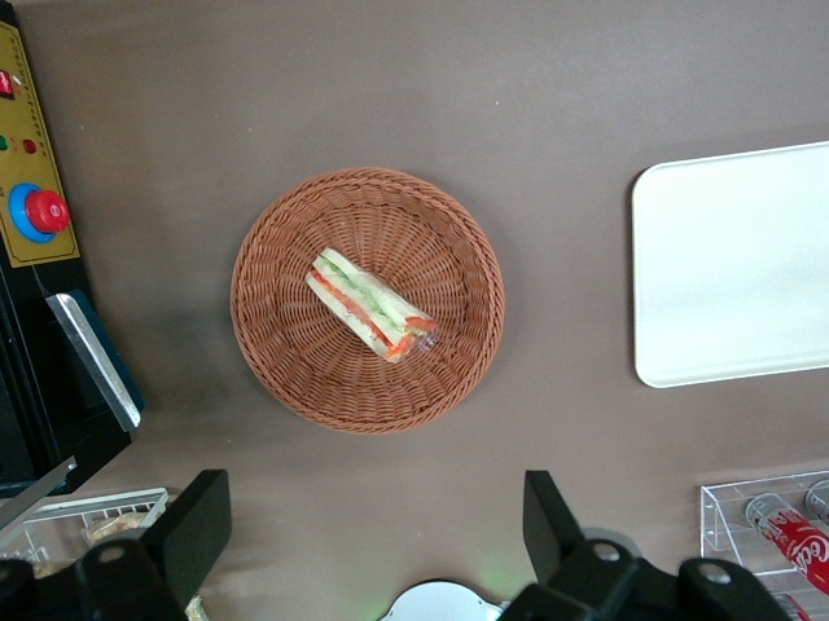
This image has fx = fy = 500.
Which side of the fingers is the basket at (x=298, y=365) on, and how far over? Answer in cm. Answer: Something like 12.6 cm left.
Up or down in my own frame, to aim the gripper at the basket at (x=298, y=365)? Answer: Move the gripper down.
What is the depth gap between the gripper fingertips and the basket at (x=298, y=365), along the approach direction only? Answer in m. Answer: Roughly 0.422 m.
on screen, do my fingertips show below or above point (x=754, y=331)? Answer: In the 2D image, the fingertips are below point (x=754, y=331).
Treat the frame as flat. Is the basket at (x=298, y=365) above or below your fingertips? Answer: In the frame, the basket at (x=298, y=365) is above the fingertips.
